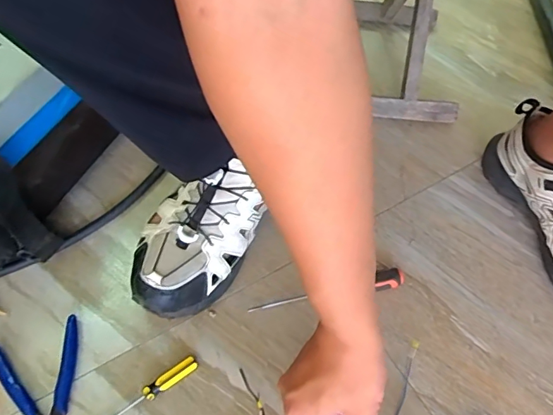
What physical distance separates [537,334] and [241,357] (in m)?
0.317

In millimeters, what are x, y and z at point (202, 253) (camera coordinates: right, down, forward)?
(-72, 46, 466)

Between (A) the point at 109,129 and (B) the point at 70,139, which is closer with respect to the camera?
(B) the point at 70,139

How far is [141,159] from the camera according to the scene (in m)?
0.601

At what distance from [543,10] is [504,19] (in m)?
0.065

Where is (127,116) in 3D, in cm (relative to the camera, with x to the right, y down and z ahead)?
(-11.1, -6.8, 36.5)

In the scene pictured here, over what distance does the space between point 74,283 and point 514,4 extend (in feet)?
2.827

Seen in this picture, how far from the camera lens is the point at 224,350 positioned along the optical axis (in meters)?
0.469

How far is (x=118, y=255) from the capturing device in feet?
1.755

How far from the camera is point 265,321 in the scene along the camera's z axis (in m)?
0.485

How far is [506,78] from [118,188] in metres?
0.590

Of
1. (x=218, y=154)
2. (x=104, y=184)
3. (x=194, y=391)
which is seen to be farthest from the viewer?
(x=104, y=184)

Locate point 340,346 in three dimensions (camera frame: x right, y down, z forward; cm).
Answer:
(4.5, 9.8, 32.2)

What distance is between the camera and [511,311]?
0.489 m

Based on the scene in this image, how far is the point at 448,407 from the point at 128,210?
41.1 centimetres

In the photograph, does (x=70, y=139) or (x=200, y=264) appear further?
(x=70, y=139)

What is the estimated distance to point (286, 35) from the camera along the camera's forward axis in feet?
0.750

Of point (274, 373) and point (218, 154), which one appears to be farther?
point (274, 373)

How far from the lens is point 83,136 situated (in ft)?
1.794

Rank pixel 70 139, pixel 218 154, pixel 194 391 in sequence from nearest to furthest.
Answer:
pixel 218 154
pixel 194 391
pixel 70 139

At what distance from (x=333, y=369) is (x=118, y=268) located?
29.6 centimetres

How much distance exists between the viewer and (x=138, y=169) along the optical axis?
594 mm

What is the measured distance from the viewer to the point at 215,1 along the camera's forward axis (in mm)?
219
